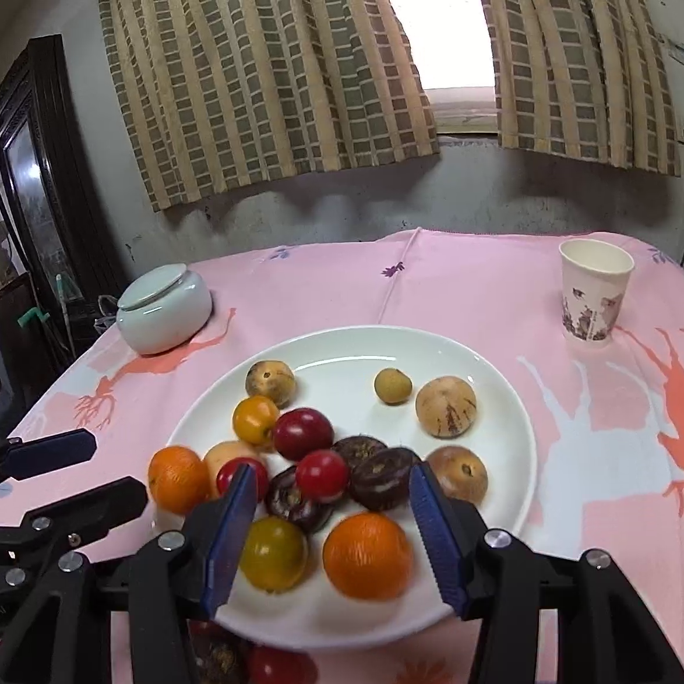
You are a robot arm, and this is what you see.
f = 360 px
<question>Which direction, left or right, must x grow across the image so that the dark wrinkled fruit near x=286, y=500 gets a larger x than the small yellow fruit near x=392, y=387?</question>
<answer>left</answer>
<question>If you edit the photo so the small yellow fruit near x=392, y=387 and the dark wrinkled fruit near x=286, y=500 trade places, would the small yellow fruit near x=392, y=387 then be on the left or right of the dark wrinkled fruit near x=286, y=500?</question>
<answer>left</answer>
